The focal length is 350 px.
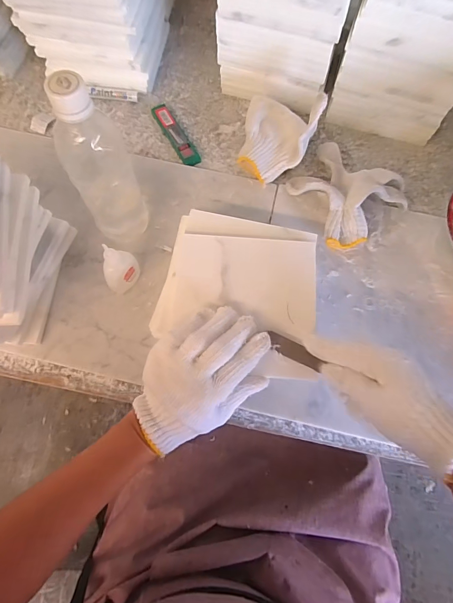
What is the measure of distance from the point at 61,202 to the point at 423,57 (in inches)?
18.92

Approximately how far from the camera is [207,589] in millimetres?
364

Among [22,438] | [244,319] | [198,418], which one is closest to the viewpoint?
[198,418]

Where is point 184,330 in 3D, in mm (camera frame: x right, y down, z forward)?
(-40, 28, 337)

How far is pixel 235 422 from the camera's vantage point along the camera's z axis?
16.18 inches

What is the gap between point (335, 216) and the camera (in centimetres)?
44.1

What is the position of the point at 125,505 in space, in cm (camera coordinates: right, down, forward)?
(-13.2, 26.7, 45.7)

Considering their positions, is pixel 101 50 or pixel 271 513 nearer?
pixel 271 513

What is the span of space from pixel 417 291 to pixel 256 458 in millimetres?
309

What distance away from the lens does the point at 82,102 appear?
0.277 m

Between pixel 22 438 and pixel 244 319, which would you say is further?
pixel 22 438

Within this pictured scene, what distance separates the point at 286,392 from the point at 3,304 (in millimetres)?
299

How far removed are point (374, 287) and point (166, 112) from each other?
0.389 metres

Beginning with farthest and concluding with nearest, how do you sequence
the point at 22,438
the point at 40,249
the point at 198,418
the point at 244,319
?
the point at 22,438
the point at 40,249
the point at 244,319
the point at 198,418

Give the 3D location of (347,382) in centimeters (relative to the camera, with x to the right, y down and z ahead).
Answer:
(11.4, 7.6, 32.8)

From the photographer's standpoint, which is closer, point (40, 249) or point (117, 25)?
point (40, 249)

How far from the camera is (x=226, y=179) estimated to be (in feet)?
1.608

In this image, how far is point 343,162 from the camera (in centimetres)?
51.4

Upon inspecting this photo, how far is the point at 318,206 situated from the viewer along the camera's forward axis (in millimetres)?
475

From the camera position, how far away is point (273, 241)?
397 mm

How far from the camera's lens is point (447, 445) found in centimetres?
27.2

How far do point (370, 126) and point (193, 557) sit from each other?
61.1 centimetres

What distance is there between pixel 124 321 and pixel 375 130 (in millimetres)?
456
